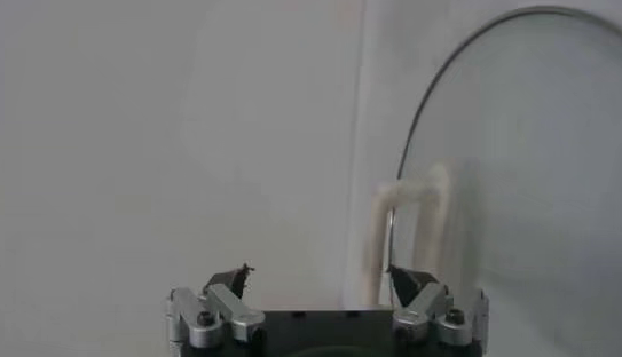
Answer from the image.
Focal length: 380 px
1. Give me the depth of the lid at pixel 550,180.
Roughly 191 millimetres
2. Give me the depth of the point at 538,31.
Roughly 206 millimetres
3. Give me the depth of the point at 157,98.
Roughly 567 millimetres
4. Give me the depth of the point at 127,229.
Roughly 577 millimetres
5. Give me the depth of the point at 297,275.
Roughly 635 millimetres
